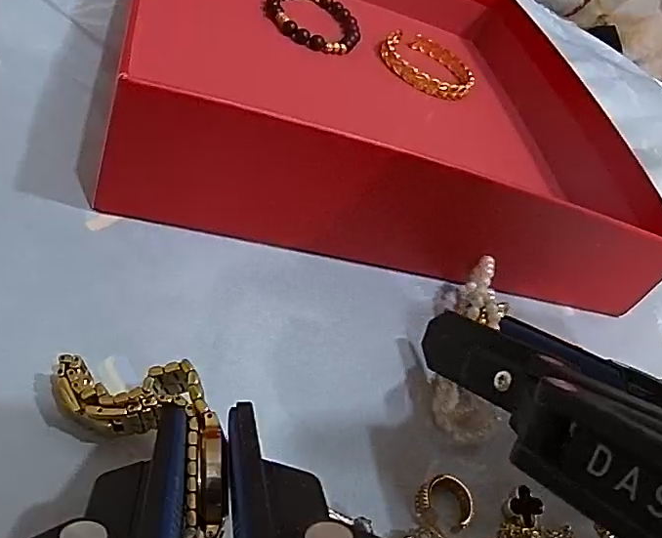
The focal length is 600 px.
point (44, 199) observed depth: 162 millimeters.
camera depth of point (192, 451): 110 millimeters.
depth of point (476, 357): 157 millimeters.
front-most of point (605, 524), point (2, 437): Point (605, 524).
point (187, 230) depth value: 180 millimeters.
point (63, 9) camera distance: 235 millimeters.
